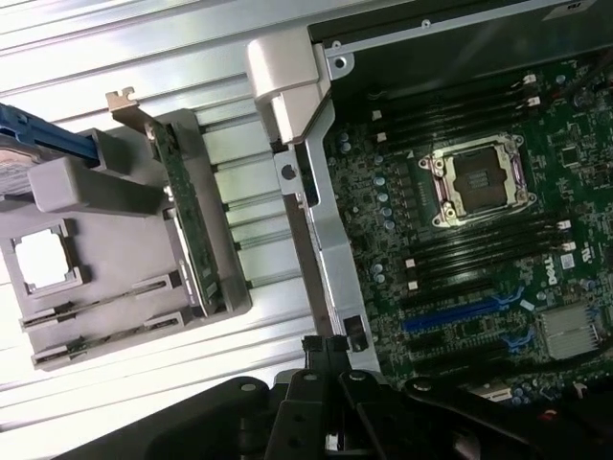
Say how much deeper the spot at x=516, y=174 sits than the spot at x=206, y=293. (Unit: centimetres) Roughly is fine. by 5 centimeters
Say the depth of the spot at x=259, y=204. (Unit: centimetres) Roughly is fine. I'd say 37 centimeters.
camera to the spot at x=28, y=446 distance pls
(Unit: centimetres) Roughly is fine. It's roughly 38 centimeters from the lens.
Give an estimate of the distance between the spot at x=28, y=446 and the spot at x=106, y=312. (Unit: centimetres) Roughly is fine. That's roughly 16 centimeters.
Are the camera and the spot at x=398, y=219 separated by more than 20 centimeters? Yes
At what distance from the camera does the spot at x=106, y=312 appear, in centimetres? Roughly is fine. Estimated at 36 centimeters.
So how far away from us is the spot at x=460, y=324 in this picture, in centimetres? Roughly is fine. About 36 centimeters.
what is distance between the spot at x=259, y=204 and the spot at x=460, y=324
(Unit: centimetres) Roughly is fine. 22 centimeters
